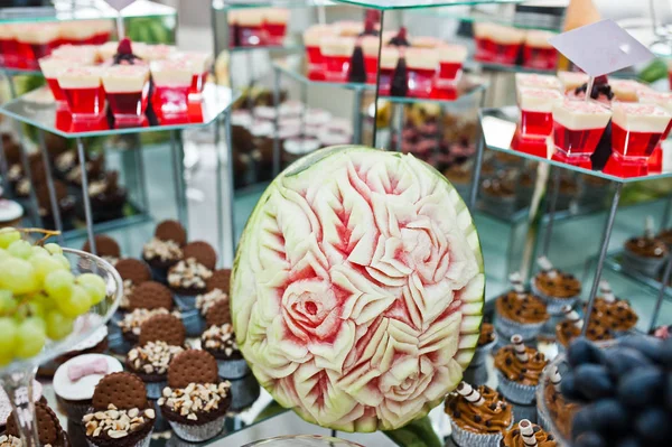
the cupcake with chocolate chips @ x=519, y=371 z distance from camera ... 971 millimeters
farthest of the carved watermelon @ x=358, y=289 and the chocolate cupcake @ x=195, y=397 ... the chocolate cupcake
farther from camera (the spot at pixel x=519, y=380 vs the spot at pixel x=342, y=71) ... the spot at pixel x=342, y=71
